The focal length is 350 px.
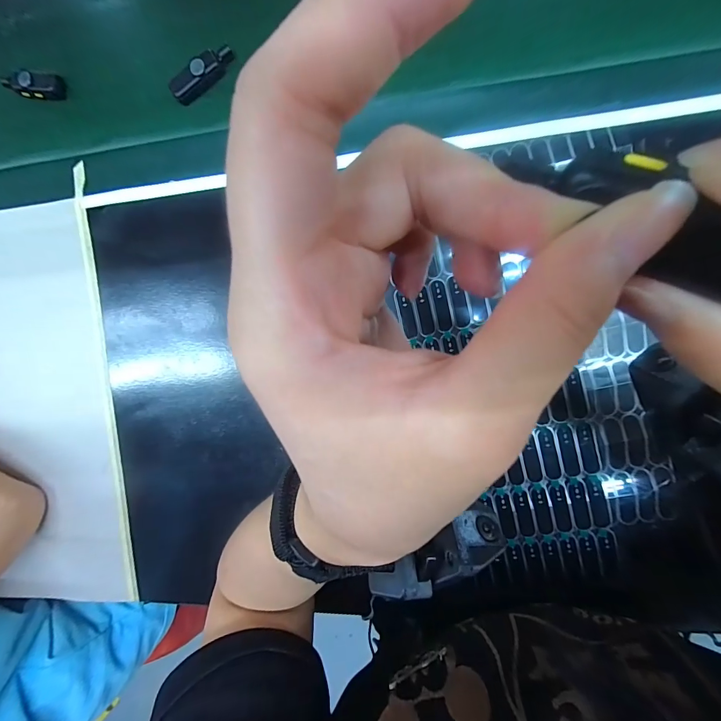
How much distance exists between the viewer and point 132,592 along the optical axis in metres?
0.33

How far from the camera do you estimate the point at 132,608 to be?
0.49m

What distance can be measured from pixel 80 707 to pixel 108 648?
2.33 inches

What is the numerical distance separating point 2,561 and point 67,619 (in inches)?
8.15

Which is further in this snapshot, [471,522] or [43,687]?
[43,687]

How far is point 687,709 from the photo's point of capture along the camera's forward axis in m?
0.14

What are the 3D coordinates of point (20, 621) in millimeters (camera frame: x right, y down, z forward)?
(-371, 284, 384)

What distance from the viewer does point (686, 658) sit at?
6.82 inches

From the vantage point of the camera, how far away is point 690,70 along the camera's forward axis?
0.24 metres

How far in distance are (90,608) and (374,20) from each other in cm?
64.7

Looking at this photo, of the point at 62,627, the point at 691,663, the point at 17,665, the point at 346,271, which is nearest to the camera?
the point at 346,271

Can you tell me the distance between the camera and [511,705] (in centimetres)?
18.1

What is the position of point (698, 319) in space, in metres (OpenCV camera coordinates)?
(0.065, -0.008, 0.068)

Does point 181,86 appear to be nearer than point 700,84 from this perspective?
No

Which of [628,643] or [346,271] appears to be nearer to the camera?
[346,271]

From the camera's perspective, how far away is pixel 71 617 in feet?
1.43

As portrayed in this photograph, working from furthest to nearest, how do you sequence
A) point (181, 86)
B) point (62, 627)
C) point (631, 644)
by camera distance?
point (62, 627) → point (181, 86) → point (631, 644)

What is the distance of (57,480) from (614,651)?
449mm

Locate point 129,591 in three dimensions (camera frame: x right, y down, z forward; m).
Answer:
(-0.214, 0.215, 0.326)

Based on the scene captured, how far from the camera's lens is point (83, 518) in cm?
33.1

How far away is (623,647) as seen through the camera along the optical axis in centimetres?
19.2

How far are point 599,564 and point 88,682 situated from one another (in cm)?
58.7

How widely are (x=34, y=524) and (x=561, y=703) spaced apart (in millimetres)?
425
